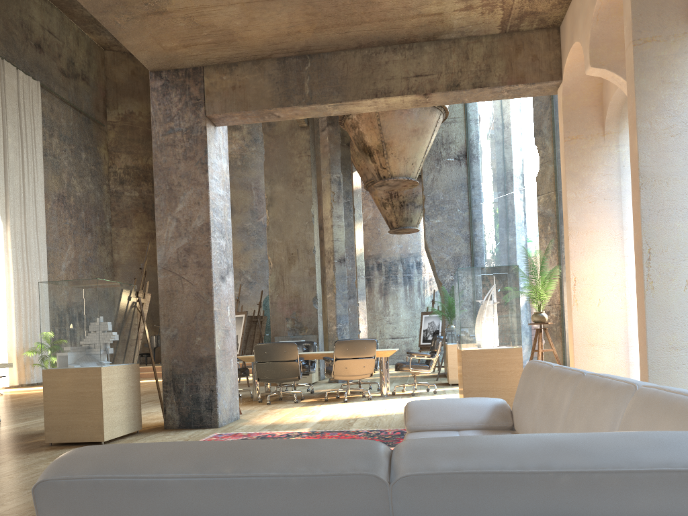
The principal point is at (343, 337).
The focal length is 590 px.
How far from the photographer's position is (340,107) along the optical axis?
6.21m

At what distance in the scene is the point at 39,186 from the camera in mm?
16836

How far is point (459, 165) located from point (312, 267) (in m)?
3.80

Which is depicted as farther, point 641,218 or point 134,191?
point 134,191

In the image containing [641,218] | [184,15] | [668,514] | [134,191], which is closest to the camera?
[668,514]

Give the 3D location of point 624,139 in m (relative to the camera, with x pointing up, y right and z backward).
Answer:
(8.33, 11.77, -24.78)

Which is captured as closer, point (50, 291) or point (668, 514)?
point (668, 514)

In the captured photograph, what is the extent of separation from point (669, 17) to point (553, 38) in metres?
2.08

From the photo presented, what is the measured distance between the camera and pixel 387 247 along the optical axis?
19.4 m

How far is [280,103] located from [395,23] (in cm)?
139

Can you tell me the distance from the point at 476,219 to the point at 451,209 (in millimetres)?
12858

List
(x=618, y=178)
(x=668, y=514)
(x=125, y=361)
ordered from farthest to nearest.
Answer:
(x=125, y=361)
(x=618, y=178)
(x=668, y=514)

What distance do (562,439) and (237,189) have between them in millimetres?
20483

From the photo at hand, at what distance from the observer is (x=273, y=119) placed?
6.47 m

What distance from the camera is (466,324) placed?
61914 millimetres

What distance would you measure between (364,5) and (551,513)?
18.1ft

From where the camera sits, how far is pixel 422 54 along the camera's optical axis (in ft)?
19.6

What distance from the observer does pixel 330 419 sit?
6553 mm

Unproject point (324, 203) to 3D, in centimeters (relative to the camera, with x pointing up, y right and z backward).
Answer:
(283, -42, -1241)

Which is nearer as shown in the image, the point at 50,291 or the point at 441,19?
the point at 441,19

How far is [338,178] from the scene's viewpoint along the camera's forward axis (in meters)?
12.3

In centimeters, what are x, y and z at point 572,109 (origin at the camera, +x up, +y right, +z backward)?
(225, 226, -583)

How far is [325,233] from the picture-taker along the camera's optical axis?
488 inches
